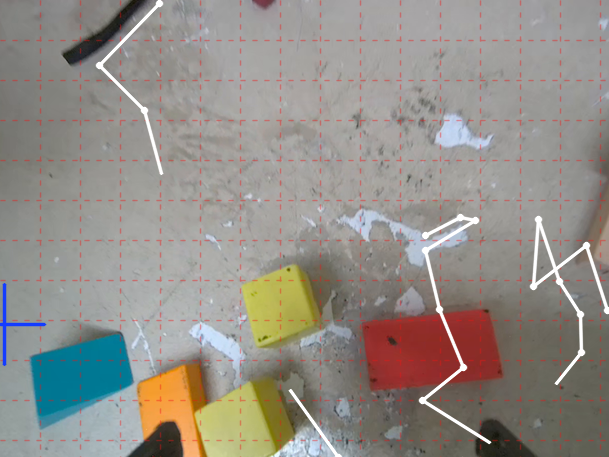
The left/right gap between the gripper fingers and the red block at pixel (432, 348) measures 5cm right.
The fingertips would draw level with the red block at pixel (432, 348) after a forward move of 6cm.
